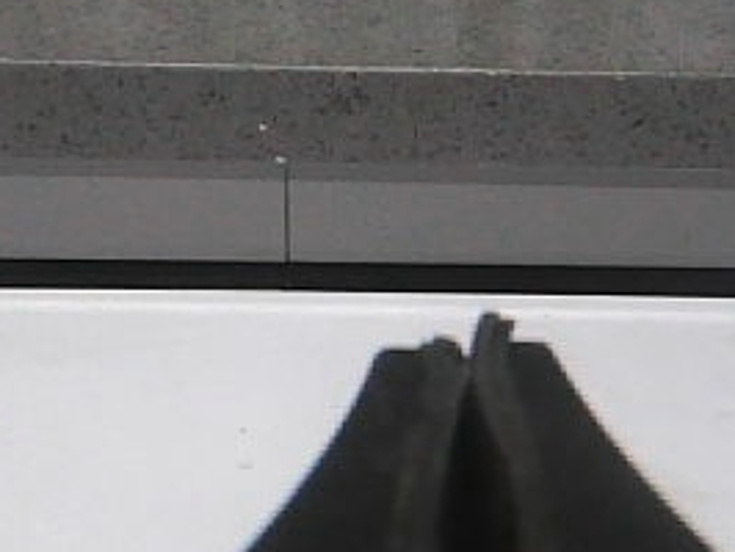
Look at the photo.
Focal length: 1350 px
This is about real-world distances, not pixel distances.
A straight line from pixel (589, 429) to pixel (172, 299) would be 0.455m long.
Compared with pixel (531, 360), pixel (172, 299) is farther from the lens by 0.431m.
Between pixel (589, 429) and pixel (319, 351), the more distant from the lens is pixel (319, 351).
